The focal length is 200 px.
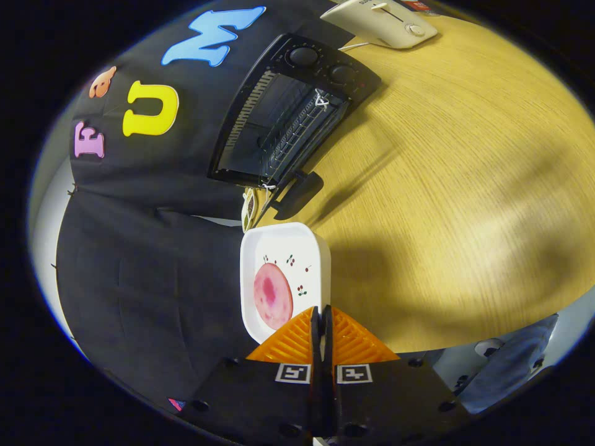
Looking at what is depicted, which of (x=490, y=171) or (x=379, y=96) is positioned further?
(x=379, y=96)

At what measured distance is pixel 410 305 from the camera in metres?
0.12

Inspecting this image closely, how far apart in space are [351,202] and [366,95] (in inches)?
5.63

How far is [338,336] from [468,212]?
12.0cm

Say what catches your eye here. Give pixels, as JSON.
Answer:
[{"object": "round pink slice", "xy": [273, 296]}, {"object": "white square plate", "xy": [285, 248]}]

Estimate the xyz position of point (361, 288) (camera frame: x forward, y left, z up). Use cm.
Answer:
(17.0, -5.8, -7.1)

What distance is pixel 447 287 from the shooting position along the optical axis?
0.329 feet

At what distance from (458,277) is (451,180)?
0.08m

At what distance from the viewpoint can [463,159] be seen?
0.304 ft

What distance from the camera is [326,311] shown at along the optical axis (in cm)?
12.0

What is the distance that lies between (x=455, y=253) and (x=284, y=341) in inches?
4.88

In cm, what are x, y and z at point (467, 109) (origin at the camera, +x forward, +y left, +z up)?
(8.1, -12.0, 10.1)

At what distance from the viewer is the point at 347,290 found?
186 mm

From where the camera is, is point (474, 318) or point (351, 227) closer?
point (474, 318)

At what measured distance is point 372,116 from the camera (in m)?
0.16

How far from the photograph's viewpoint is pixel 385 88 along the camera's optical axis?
147mm

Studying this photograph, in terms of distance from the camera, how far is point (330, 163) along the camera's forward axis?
8.62 inches
